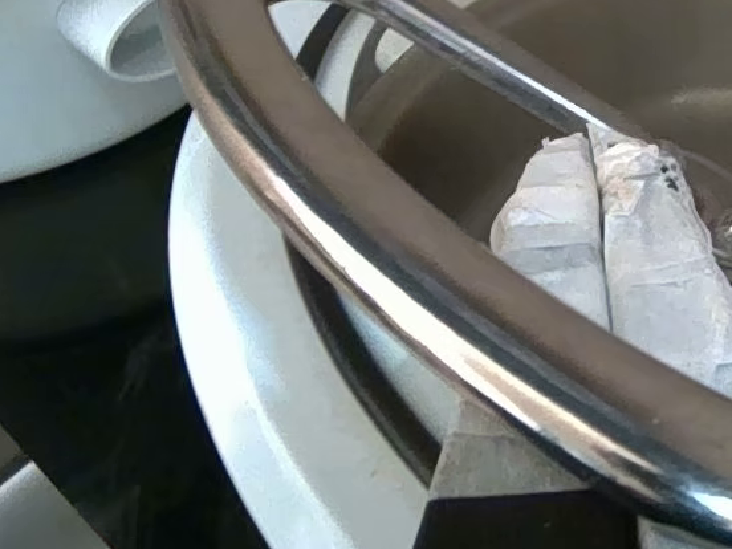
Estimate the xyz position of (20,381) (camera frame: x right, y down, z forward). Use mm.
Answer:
(-135, 42, 376)

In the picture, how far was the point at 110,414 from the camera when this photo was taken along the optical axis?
0.358 meters

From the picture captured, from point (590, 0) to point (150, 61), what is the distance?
21.4 centimetres

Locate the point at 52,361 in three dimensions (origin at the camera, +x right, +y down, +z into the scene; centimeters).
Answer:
(-12.5, 3.4, 38.1)

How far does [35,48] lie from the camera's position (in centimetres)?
40.3

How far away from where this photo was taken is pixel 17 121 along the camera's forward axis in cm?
42.8

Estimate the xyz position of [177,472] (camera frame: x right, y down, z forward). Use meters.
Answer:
(-0.066, 0.072, 0.335)

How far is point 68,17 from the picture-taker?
39.3 centimetres

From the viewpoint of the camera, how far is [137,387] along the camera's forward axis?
36.5 centimetres

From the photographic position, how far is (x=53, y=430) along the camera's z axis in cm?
35.7

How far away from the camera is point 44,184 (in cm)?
46.2

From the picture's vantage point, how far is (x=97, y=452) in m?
0.346

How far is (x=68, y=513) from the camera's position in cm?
33.0

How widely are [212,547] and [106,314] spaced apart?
127 mm
